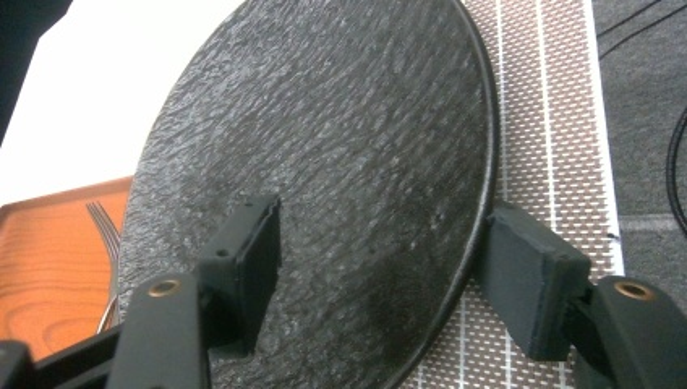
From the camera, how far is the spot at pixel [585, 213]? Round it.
The estimated depth of the spot at pixel [585, 213] from the camera is 4 in.
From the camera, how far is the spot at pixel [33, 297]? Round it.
The estimated depth of the spot at pixel [33, 297] from the camera is 12 in.
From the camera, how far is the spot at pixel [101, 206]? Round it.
The estimated depth of the spot at pixel [101, 206] from the camera is 11 in.
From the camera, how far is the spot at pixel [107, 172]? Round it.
The estimated depth of the spot at pixel [107, 172] from the camera is 12 in.
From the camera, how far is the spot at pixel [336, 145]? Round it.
The estimated depth of the spot at pixel [336, 145] from the camera is 6 in.
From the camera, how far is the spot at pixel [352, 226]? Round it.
The estimated depth of the spot at pixel [352, 226] from the camera is 5 in.
